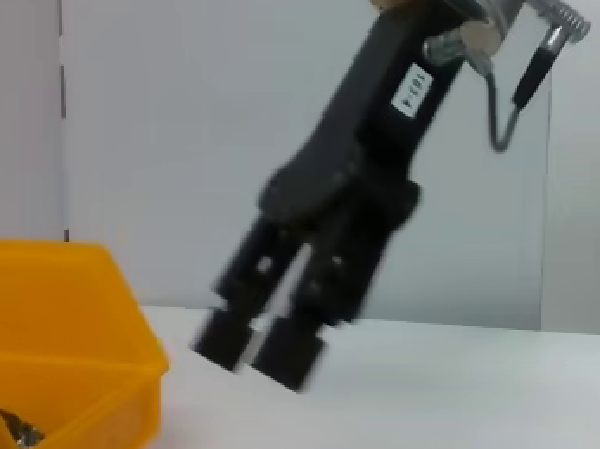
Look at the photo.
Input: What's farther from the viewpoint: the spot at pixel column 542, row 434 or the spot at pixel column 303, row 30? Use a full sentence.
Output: Seen from the camera, of the spot at pixel column 542, row 434 and the spot at pixel column 303, row 30 the further one is the spot at pixel column 303, row 30.
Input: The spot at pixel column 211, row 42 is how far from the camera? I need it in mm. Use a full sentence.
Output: The range from the camera to the spot at pixel column 211, row 42 is 847 millimeters.
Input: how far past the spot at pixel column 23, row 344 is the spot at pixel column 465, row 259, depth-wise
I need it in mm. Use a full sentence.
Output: Relative to the spot at pixel column 23, row 344, the spot at pixel column 465, row 259 is further back by 287 millimeters.
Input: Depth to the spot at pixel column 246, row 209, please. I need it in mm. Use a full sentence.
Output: The distance between the lens and the spot at pixel column 246, row 209 is 863 millimeters.
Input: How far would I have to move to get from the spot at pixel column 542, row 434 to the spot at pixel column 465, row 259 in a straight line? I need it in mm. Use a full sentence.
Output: Between the spot at pixel column 542, row 434 and the spot at pixel column 465, row 259, the distance is 251 millimeters.
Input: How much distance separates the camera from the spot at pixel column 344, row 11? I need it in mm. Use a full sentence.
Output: The camera sees the spot at pixel column 344, row 11 at a depth of 822 millimeters.
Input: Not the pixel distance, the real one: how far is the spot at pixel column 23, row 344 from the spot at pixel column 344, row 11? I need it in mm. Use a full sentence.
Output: A straight line from the spot at pixel column 23, row 344 to the spot at pixel column 344, row 11 would be 398 millimeters long.
